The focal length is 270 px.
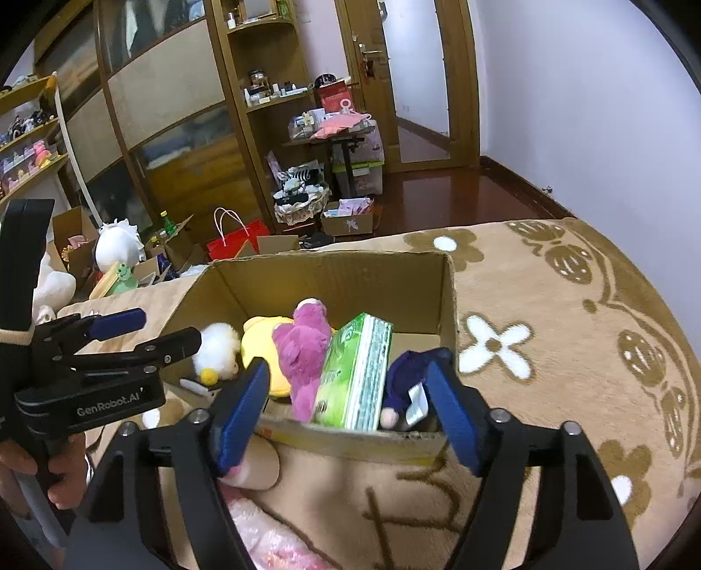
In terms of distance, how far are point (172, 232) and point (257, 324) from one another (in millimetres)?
1087

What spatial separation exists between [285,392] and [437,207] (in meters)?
1.432

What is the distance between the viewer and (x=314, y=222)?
123.6 centimetres

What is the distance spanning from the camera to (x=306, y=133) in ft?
3.492

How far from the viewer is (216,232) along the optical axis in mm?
1410

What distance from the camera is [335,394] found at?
0.483 feet

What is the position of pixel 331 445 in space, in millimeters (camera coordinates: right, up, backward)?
(-12, -101, -157)

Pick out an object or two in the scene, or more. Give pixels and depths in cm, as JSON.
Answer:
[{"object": "yellow plush", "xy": [263, 347], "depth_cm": 24.7}, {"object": "open cardboard box", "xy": [351, 276], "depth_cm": 24.2}, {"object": "pink plush", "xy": [302, 355], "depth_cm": 19.8}, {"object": "green tissue pack", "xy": [357, 373], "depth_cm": 15.0}, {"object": "dark blue plush", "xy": [405, 377], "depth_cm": 14.9}]

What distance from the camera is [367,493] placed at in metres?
0.176

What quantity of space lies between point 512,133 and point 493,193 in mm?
460

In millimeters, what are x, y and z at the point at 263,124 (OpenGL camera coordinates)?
(-441, 858, -1150)

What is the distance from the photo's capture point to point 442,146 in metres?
1.739

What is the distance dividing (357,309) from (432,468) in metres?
0.167

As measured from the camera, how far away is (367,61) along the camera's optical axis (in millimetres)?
1245

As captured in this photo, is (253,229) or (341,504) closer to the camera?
(341,504)

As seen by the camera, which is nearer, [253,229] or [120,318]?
[120,318]

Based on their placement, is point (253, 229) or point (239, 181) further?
point (239, 181)

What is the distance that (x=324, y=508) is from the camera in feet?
0.561
